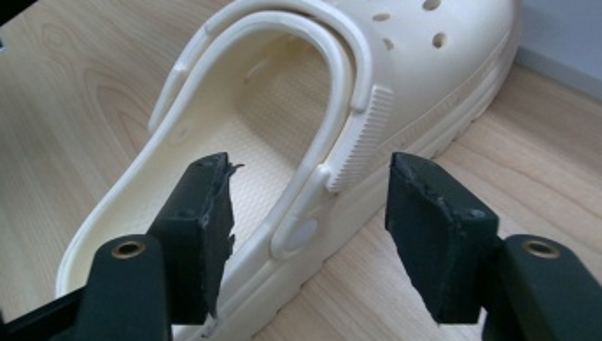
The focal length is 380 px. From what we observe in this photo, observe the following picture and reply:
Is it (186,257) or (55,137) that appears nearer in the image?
(186,257)

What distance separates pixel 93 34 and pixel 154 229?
0.314 m

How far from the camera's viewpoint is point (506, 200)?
7.28 inches

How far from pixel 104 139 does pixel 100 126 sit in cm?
1.3

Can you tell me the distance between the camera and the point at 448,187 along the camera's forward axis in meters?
0.083

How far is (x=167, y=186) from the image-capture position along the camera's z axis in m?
0.197

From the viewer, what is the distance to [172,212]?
73mm

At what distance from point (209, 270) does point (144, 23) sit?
294 mm

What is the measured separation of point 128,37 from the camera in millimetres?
302

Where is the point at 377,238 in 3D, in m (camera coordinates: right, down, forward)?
(0.037, 0.033, 0.188)

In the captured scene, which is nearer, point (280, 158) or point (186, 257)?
point (186, 257)

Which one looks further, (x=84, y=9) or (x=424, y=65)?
(x=84, y=9)

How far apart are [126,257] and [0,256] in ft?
0.744

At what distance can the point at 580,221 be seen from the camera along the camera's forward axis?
175mm

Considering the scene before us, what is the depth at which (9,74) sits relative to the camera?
0.312m

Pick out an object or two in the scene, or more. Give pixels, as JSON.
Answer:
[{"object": "cream clog", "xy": [277, 118]}]

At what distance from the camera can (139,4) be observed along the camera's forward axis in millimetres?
322

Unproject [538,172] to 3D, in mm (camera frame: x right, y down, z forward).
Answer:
(113, 1, 188)
